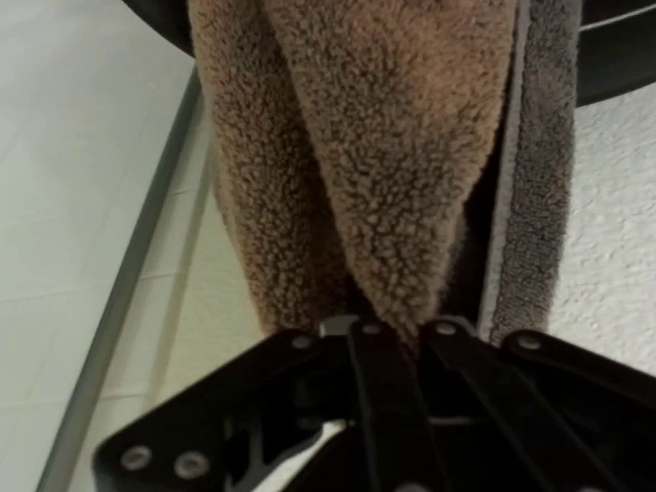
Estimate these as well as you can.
### The surface at (50, 326) — depth?
442 mm

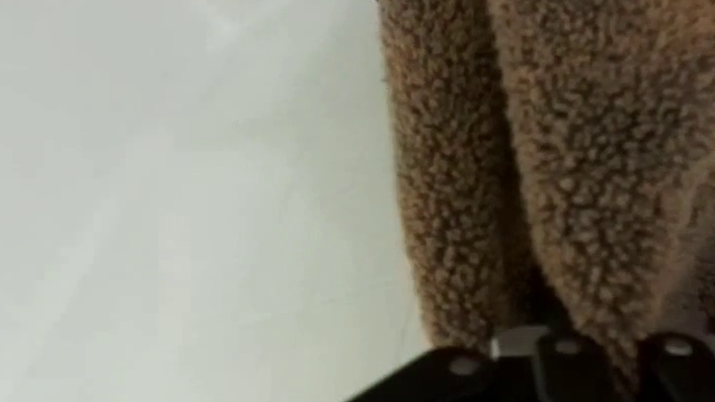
### The surface at (609, 148) — depth?
138 mm

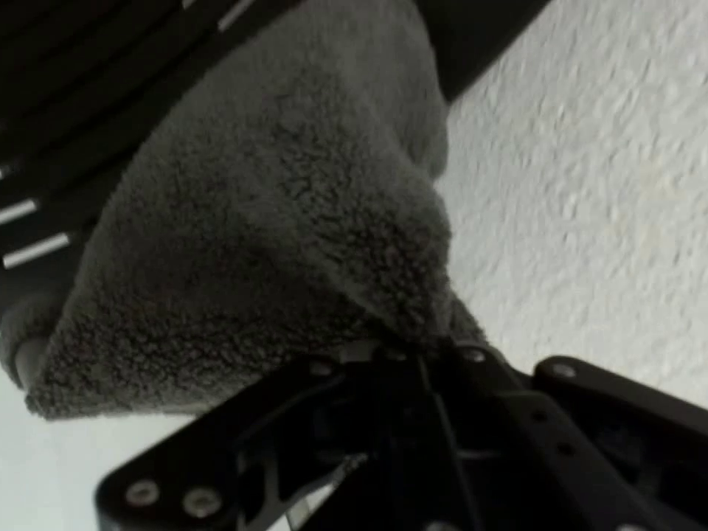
### The surface at (591, 101) — depth?
300 mm

